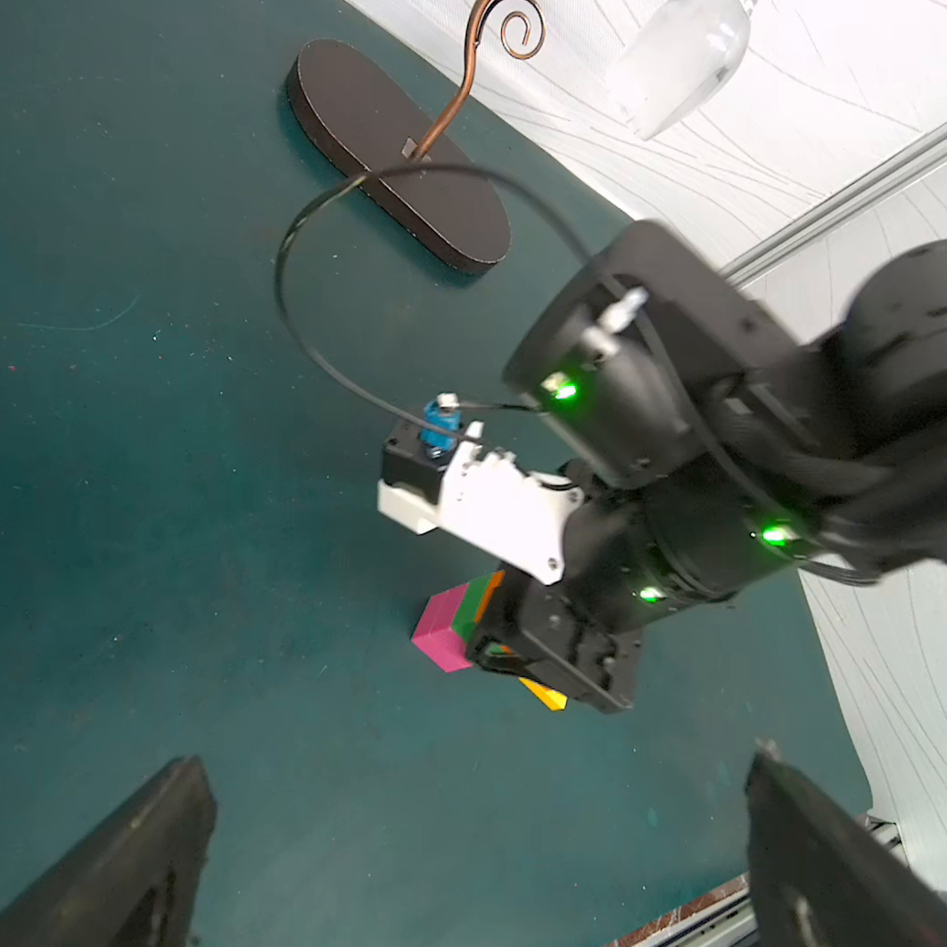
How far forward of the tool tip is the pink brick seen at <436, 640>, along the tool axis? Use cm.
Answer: 19.5cm.
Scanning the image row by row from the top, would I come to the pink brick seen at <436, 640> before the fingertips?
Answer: Yes.
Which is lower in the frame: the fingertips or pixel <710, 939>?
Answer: Pixel <710, 939>.
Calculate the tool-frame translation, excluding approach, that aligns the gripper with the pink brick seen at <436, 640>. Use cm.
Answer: 2.8cm to the left / 15.1cm down.
